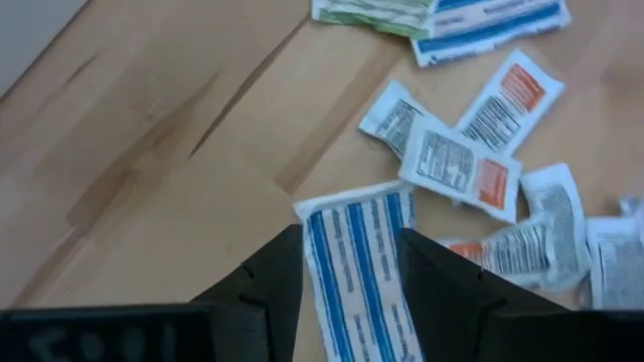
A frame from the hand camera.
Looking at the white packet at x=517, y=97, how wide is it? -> 32 millimeters
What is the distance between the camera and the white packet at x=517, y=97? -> 160 millimeters
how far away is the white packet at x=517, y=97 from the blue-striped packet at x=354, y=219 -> 102 millimeters
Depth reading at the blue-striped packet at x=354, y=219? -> 144 millimeters
